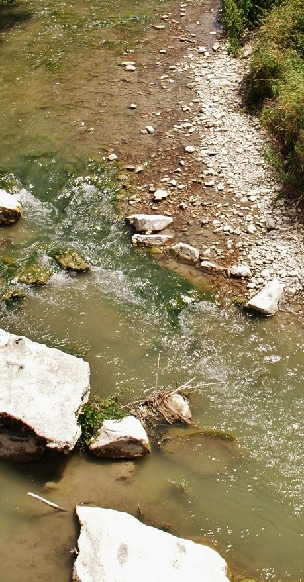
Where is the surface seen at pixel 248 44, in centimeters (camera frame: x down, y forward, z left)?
(-492, 1556, -192)

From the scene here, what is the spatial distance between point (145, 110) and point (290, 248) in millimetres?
4286

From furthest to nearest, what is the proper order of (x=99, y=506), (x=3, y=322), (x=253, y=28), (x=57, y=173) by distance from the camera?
1. (x=253, y=28)
2. (x=57, y=173)
3. (x=3, y=322)
4. (x=99, y=506)

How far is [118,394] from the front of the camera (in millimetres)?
10041

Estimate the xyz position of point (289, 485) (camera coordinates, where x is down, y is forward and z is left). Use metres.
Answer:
(2.09, 9.25, -1.51)

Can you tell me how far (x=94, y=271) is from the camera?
11630 millimetres

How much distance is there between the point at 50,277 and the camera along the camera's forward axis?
37.7 ft

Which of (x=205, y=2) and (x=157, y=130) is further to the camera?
(x=205, y=2)

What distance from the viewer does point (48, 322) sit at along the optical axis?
10929mm

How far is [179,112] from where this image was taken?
14.3 meters

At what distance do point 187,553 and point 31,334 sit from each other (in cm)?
359

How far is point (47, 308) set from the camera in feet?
36.4

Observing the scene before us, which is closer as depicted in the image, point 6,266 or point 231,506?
point 231,506

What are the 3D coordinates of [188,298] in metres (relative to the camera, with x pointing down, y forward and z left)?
(0.08, 11.20, -0.50)

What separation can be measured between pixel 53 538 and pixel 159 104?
324 inches

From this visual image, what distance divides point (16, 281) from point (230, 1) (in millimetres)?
8277

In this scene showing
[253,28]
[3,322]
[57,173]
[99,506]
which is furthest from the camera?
[253,28]

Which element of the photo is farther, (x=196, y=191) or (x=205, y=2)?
(x=205, y=2)

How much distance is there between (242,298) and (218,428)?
6.78 ft

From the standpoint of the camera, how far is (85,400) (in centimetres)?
966

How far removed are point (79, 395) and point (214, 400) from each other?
165cm

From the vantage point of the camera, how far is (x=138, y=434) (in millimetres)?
9391

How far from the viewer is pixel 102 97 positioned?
14.7m
